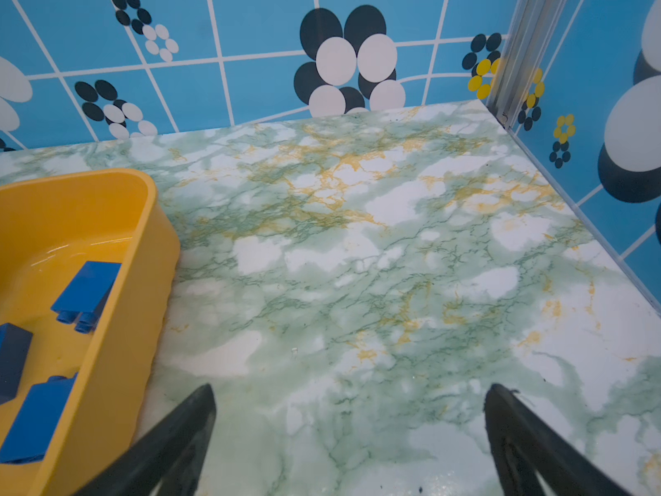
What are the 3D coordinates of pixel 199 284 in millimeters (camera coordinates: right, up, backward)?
(-110, -29, -242)

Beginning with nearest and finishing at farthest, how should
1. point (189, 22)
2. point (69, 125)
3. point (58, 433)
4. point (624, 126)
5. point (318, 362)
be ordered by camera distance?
point (58, 433) → point (318, 362) → point (624, 126) → point (189, 22) → point (69, 125)

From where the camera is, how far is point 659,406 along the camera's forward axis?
0.16 meters

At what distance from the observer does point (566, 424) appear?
160 mm

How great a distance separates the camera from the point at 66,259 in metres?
0.27

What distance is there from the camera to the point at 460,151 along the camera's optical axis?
0.32 metres

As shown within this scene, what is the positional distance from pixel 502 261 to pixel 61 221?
0.39 meters

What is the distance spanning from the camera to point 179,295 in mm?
237

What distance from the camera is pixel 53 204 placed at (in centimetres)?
25.1

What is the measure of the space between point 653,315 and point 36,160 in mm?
666

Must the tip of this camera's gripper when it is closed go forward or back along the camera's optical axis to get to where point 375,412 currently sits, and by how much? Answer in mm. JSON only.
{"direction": "forward", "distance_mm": 80}

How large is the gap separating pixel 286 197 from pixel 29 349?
229 mm

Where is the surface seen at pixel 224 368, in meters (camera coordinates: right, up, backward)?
(-0.073, -0.078, -0.200)

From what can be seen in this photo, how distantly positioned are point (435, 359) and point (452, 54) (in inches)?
15.17

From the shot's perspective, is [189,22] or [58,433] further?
[189,22]

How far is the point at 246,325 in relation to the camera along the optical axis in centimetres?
21.7

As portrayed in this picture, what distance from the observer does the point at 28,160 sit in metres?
0.38

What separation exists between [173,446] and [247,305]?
0.501 feet

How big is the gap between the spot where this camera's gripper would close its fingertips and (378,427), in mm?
96

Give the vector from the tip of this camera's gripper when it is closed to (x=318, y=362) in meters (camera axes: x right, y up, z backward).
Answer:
(-0.012, -0.026, -0.101)

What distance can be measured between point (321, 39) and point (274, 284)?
0.31m

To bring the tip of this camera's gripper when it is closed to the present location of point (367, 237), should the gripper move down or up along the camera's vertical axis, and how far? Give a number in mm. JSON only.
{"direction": "up", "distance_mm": 58}

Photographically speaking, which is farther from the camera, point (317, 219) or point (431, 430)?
point (317, 219)

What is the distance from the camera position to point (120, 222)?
0.880 feet

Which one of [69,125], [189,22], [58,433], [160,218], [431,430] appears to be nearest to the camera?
[58,433]

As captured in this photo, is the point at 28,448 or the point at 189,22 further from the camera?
the point at 189,22

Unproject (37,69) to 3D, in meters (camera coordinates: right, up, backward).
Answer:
(-0.367, 0.210, -0.370)
